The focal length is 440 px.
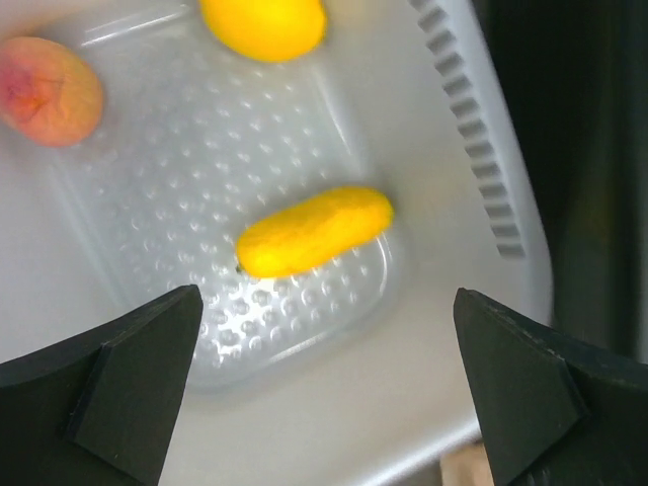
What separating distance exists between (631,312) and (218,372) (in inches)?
11.17

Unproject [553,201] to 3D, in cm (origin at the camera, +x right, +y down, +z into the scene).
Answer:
(11.5, -2.1, 21.5)

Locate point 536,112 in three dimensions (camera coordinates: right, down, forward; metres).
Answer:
(0.110, -0.067, 0.223)

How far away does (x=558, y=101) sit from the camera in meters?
0.20

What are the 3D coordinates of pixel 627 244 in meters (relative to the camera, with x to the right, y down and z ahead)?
(0.117, 0.001, 0.164)

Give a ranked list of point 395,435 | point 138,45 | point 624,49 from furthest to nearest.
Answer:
point 138,45 > point 395,435 > point 624,49

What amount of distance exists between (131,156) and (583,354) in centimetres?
31.8

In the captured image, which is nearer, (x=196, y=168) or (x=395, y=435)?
(x=395, y=435)

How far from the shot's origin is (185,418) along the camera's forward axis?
1.124ft

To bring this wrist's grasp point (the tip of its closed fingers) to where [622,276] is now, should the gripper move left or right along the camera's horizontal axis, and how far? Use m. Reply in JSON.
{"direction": "right", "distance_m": 0.117}

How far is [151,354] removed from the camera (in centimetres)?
11.1

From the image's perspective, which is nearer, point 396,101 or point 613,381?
point 613,381

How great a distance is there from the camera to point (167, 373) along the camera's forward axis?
12.2cm

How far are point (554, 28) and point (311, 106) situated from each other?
0.625 feet

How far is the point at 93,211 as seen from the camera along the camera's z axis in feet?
1.05

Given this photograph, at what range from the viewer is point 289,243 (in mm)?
308

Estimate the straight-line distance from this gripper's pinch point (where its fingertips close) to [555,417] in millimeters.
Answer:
82

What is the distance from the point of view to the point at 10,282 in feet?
0.80

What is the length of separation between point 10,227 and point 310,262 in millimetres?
189

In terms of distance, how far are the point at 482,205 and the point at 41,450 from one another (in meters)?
0.23

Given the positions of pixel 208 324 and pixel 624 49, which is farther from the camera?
pixel 208 324

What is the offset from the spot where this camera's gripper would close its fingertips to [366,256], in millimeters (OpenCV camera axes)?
(35, -7, 220)

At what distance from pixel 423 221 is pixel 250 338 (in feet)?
0.54

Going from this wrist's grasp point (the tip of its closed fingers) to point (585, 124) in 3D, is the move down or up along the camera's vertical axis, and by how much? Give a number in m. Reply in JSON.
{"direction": "up", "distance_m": 0.069}

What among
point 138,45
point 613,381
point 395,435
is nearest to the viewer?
point 613,381

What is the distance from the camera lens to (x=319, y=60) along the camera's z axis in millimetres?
340

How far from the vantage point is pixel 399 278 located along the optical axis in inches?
14.72
